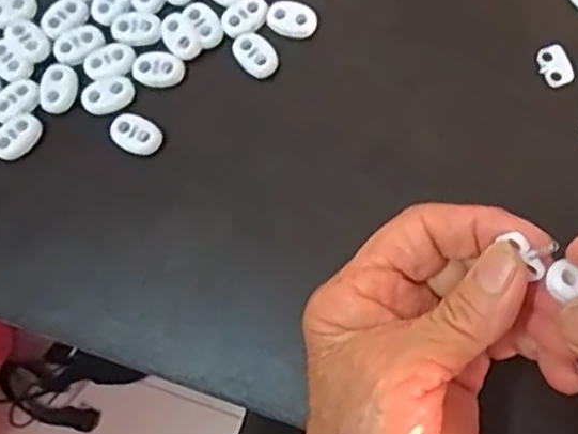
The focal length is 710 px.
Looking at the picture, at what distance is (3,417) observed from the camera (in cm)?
110.4

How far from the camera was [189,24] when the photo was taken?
1.109ft

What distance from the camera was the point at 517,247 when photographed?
0.704ft

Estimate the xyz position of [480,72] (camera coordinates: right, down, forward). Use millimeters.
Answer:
(87, -64, 303)

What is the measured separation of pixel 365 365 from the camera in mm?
213

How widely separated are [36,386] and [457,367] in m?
0.969

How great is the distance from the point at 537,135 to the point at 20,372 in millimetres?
953

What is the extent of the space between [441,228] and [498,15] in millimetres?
131

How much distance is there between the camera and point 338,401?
0.218 metres

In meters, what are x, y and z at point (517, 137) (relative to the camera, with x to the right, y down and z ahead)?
(0.101, -0.035, 0.295)

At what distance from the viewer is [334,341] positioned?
22.7 centimetres

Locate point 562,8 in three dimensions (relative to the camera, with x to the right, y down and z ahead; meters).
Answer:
(0.125, -0.095, 0.303)

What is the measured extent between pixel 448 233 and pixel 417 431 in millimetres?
64

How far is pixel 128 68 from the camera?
34.0 centimetres

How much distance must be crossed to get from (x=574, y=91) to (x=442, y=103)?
58 mm

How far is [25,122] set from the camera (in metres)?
0.343

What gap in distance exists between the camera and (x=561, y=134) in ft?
0.951
